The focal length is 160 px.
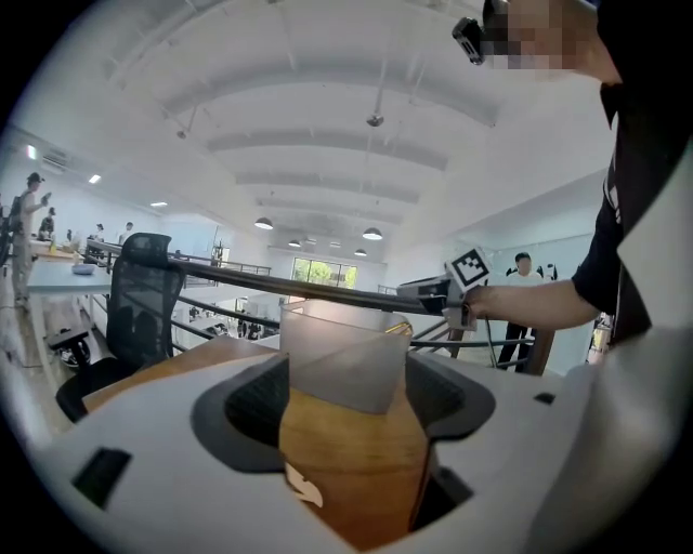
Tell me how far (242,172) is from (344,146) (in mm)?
3153

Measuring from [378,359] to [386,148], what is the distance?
3.764 meters

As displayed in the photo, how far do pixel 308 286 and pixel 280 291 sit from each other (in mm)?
136

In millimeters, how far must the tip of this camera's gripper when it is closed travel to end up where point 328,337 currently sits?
279

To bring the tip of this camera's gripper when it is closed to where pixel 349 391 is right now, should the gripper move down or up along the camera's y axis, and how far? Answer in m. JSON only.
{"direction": "down", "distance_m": 0.237}

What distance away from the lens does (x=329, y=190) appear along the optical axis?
439.4cm

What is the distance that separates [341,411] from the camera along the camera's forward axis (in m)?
0.343

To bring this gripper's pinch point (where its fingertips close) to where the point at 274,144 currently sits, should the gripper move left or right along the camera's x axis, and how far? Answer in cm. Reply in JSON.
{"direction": "left", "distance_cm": 152.9}

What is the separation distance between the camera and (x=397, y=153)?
2.798m

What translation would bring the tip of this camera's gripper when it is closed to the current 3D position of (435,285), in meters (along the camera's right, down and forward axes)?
(0.168, -0.033, 0.189)

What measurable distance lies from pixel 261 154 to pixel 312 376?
463.3 cm

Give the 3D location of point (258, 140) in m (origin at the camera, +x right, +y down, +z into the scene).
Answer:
(-1.916, -2.935, 2.682)

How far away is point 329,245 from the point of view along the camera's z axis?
6507 millimetres

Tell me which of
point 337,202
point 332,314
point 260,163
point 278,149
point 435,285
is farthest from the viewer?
point 337,202

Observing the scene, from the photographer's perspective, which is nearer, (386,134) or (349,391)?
(349,391)

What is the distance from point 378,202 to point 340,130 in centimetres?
245.6

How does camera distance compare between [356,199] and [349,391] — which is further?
[356,199]

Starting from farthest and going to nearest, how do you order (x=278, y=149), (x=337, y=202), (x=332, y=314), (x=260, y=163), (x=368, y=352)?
(x=337, y=202)
(x=260, y=163)
(x=278, y=149)
(x=332, y=314)
(x=368, y=352)

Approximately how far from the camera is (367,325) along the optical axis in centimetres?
59.4

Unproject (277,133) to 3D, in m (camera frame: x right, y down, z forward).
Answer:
(-1.436, -2.958, 2.621)

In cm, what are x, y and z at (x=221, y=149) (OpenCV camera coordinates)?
(-293.8, -294.8, 269.6)

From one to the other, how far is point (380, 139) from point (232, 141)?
325.5 cm

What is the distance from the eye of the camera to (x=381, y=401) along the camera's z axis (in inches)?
13.42

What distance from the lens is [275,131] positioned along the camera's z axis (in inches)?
100.63

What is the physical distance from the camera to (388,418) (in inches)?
13.04

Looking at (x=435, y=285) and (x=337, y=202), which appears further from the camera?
(x=337, y=202)

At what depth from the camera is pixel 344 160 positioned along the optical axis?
3.288 meters
